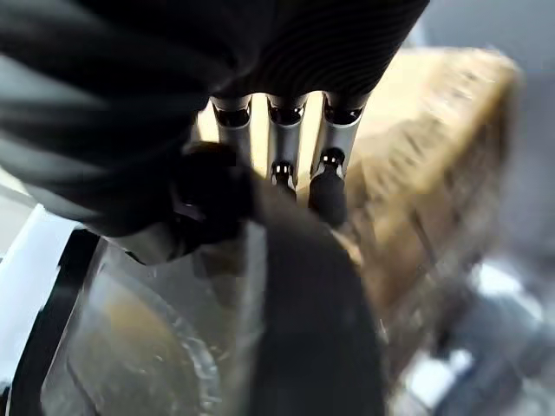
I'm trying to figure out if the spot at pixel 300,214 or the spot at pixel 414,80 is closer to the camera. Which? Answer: the spot at pixel 300,214
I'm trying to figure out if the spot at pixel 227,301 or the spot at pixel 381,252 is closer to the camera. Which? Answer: the spot at pixel 227,301
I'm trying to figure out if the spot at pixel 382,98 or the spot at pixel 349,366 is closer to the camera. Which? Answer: the spot at pixel 349,366
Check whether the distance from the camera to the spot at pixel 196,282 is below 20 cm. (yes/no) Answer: yes
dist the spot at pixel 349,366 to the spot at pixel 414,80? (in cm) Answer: about 14 cm
